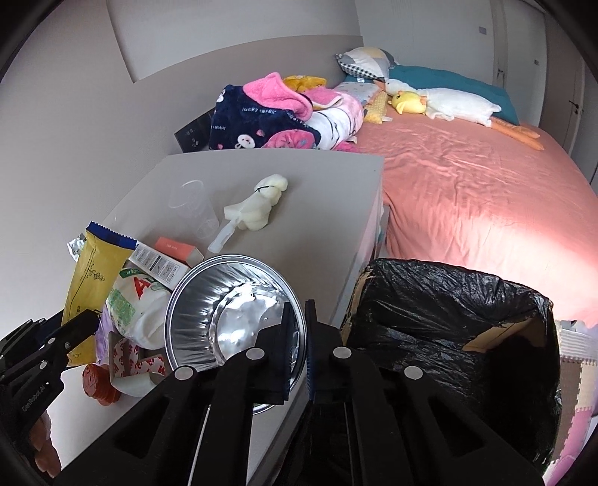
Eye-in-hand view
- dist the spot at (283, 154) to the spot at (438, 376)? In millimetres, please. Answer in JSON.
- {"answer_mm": 482}
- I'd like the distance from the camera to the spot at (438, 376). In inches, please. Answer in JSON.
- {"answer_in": 13}
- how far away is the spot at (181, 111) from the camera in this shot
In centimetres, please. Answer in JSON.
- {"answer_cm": 46}
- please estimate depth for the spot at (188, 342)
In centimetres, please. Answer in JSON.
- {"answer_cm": 12}
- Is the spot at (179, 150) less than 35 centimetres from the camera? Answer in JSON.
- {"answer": false}
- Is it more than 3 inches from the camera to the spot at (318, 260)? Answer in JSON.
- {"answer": true}
